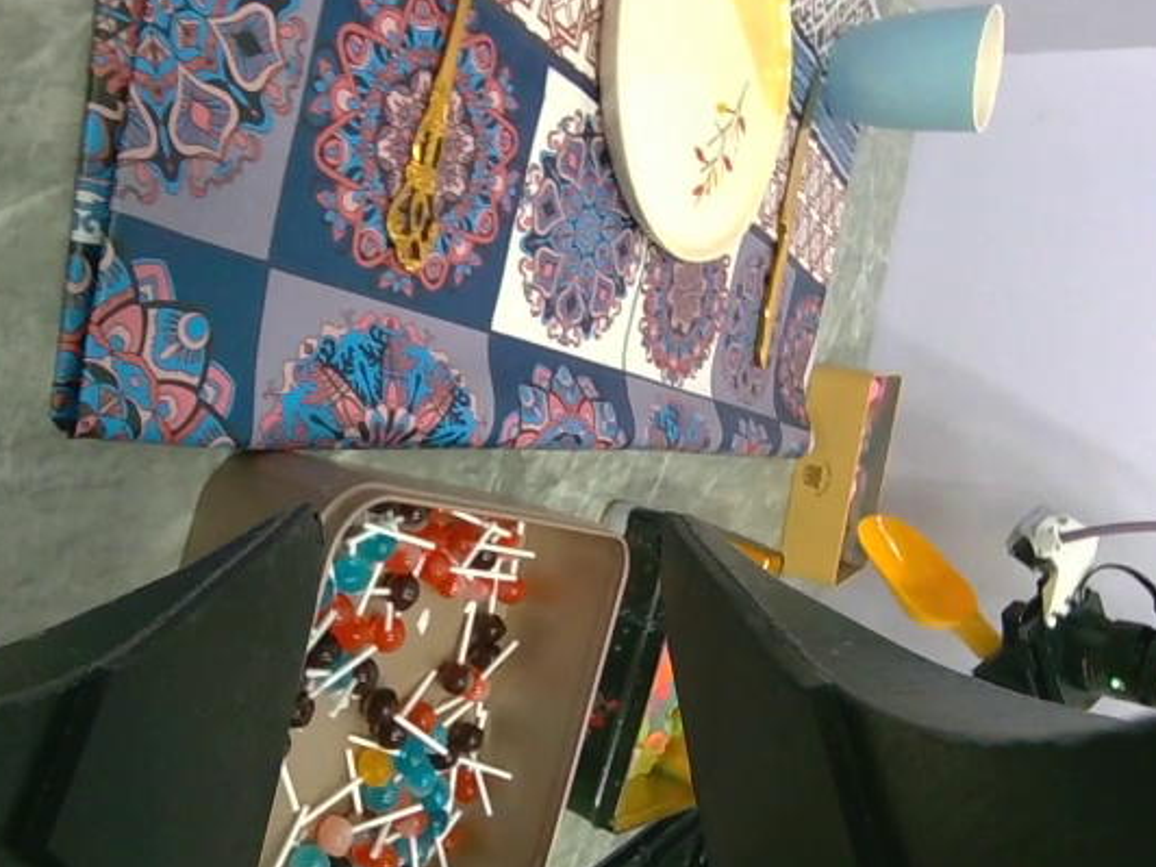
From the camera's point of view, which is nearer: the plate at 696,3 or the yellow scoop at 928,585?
the plate
